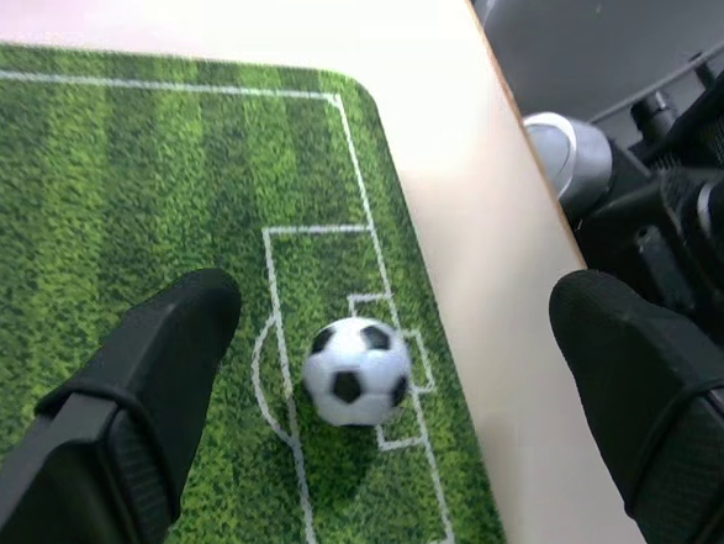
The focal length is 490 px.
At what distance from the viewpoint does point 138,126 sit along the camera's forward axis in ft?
0.440

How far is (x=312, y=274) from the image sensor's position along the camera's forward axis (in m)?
0.123

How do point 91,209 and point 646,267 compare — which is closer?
point 91,209

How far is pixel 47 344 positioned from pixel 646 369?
4.44 inches

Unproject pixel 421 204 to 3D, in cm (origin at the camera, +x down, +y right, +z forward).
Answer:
(-2.0, 1.7, 14.3)

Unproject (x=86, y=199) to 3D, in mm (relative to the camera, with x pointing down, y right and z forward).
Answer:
(-18, -68, 120)

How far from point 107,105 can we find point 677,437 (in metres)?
0.150

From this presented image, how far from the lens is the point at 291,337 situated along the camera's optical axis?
0.379 ft

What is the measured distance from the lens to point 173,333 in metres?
0.076

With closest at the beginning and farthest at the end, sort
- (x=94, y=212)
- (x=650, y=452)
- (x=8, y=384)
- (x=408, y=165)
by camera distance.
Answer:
(x=650, y=452) < (x=8, y=384) < (x=94, y=212) < (x=408, y=165)

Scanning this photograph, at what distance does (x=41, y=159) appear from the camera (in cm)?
12.3

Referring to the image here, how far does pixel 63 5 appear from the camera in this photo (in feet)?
0.503

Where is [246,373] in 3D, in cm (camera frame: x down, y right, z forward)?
(2.3, -2.6, 11.0)

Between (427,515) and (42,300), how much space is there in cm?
9.6

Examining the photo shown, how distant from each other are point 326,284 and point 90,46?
0.106 metres

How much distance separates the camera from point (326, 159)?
143 mm

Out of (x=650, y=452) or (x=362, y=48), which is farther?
(x=362, y=48)

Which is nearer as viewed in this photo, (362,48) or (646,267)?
(362,48)

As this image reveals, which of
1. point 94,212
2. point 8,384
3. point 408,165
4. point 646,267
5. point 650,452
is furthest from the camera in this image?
point 646,267

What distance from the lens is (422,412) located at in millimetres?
114

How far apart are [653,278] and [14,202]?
0.971ft

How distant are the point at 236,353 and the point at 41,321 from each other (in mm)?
42

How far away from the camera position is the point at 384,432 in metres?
0.111
